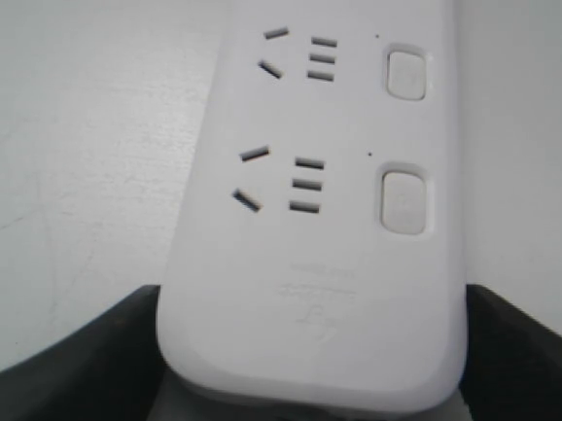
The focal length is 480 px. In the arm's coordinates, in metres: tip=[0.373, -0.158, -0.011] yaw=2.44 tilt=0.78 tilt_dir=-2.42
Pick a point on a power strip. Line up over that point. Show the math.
Power strip: pixel (311, 244)
Where the gripper would land: (316, 339)
Error right in the image ≈ -0.005 m
Error up in the image ≈ 0.018 m
Image right, in the arm's axes = (cos(yaw), sin(yaw)) = (cos(2.44), sin(2.44)) = (-0.764, 0.645)
Image up, in the arm's axes = (-sin(yaw), cos(yaw)) = (-0.645, -0.764)
Move = error right × image right + error up × image up = -0.005 × (-0.764, 0.645) + 0.018 × (-0.645, -0.764) = (-0.008, -0.017) m
New position = tip + move = (0.373, -0.158) + (-0.008, -0.017) = (0.365, -0.175) m
Length of the move = √((-0.008)² + (-0.017)²) = 0.019 m
Lined up before moving (within 0.02 m)? 0.019 < 0.02, so yes
